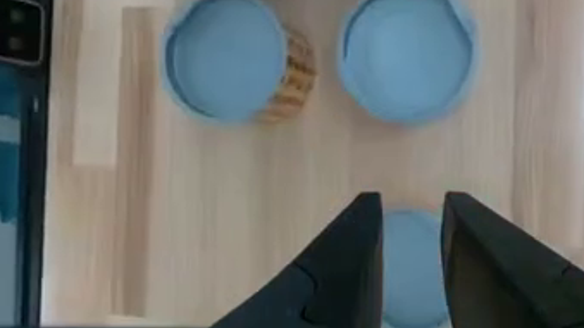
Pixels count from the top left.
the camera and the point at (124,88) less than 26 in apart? Yes
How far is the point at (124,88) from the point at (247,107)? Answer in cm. Best guess: 15.9 cm.
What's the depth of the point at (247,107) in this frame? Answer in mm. That's 272 mm.
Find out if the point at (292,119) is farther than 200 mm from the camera Yes
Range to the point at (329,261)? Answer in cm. About 7.6 cm.
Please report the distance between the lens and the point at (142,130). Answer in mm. The camera is 397 mm from the point at (142,130).
